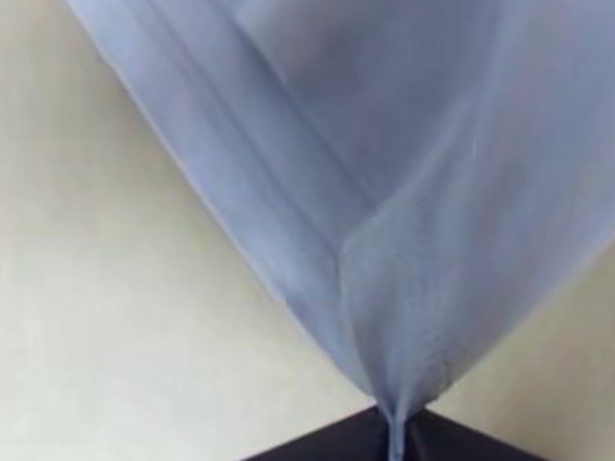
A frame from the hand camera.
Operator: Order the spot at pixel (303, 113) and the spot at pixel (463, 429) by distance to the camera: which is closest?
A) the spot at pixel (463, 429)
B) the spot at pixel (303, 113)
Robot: A
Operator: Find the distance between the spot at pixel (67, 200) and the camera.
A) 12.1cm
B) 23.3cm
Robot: A
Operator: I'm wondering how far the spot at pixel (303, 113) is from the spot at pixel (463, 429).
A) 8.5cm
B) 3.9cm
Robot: A
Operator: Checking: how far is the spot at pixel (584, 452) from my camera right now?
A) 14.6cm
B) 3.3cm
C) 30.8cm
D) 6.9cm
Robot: A
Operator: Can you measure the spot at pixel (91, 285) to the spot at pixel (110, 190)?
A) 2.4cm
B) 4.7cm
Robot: A
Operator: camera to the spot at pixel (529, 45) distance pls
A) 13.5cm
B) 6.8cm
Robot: A
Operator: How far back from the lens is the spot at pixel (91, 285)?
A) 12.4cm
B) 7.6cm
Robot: A
